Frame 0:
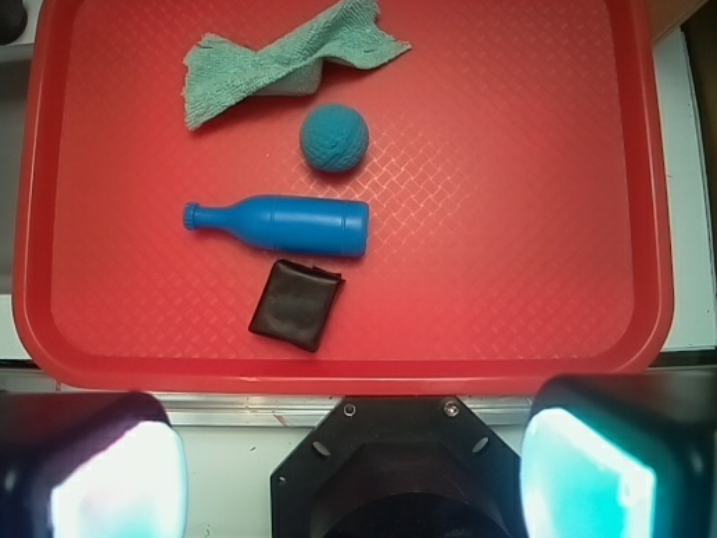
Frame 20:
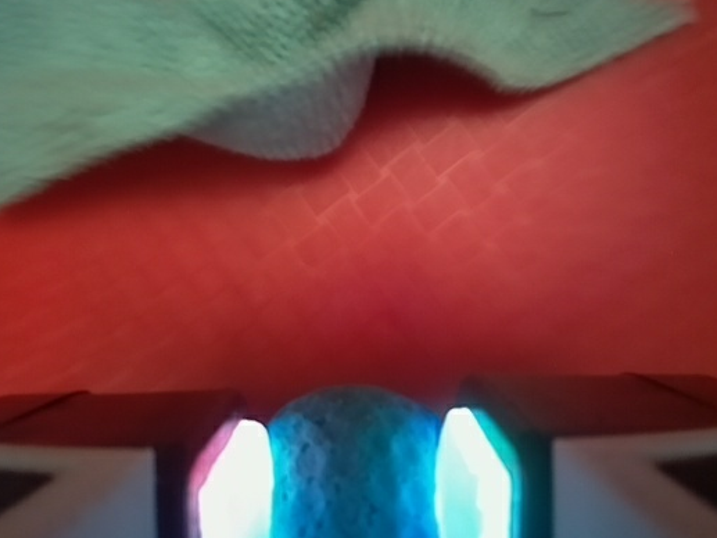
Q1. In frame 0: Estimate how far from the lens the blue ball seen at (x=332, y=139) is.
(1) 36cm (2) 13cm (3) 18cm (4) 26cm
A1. 4

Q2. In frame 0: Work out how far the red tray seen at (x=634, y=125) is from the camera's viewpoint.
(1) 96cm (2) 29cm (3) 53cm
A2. 2

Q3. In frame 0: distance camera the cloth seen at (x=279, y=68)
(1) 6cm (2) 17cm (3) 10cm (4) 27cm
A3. 4

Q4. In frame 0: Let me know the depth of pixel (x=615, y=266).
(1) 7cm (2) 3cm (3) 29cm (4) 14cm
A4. 3

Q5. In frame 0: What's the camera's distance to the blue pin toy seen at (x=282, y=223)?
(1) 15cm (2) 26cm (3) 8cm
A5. 2

